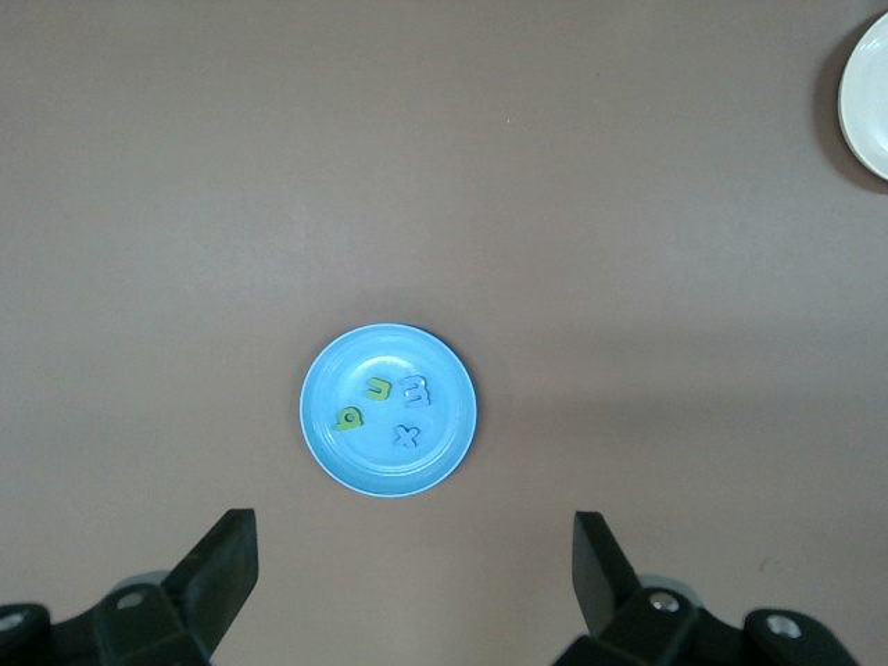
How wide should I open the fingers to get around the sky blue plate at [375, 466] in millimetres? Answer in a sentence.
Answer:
From the image, the width of the sky blue plate at [375, 466] is estimated at 201 mm.
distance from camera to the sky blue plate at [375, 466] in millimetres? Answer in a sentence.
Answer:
From the viewpoint of this photo, the sky blue plate at [375, 466] is 630 mm away.
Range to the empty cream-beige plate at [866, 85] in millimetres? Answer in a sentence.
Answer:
Looking through the camera, the empty cream-beige plate at [866, 85] is about 570 mm away.
